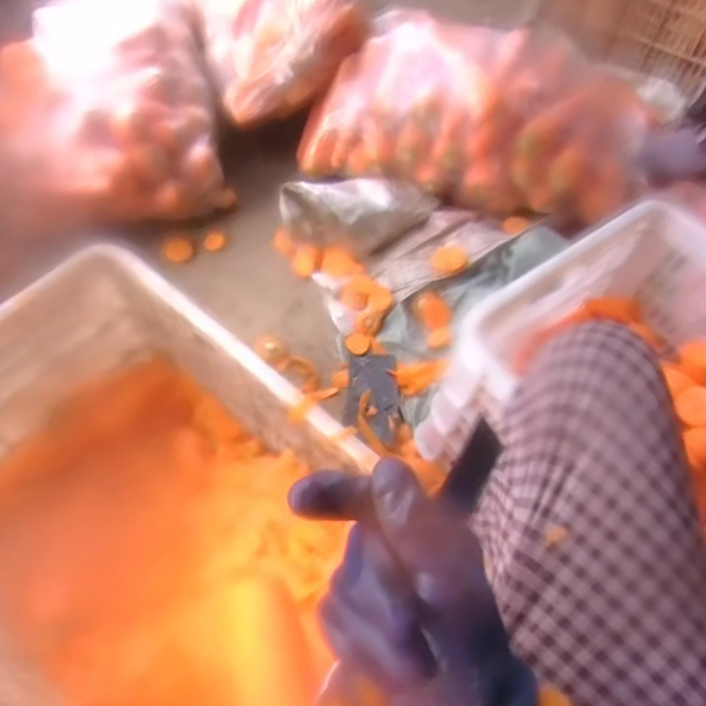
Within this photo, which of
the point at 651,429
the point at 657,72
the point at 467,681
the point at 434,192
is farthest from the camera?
the point at 657,72

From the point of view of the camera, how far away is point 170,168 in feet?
3.252

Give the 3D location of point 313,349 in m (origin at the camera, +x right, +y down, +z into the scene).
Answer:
(-0.063, -0.005, 0.938)

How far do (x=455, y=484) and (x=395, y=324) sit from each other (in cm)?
67.3

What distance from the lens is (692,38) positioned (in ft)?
4.581

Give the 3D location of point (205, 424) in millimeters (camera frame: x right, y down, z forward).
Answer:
(-187, 91, 741)

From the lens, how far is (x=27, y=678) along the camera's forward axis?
551mm

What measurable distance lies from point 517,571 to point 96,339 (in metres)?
0.559

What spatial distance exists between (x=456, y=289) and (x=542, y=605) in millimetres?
652

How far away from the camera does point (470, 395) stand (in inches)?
25.56

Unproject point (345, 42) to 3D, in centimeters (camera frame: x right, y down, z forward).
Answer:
(-1.3, -55.5, 106.3)

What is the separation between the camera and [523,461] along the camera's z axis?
1.404ft

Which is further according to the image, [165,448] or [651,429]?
[165,448]

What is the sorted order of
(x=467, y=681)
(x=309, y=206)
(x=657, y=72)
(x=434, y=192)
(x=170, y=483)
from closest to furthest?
(x=467, y=681) < (x=170, y=483) < (x=309, y=206) < (x=434, y=192) < (x=657, y=72)

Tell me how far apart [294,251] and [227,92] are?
297 mm

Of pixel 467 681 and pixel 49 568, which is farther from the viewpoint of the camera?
pixel 49 568

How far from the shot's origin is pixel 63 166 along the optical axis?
94.8 cm

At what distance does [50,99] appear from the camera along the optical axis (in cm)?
92.9

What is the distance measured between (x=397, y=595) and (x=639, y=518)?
0.642ft

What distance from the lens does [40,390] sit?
698mm

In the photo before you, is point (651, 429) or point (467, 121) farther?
point (467, 121)

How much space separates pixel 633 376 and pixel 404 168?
0.764m

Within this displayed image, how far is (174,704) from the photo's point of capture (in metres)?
0.537
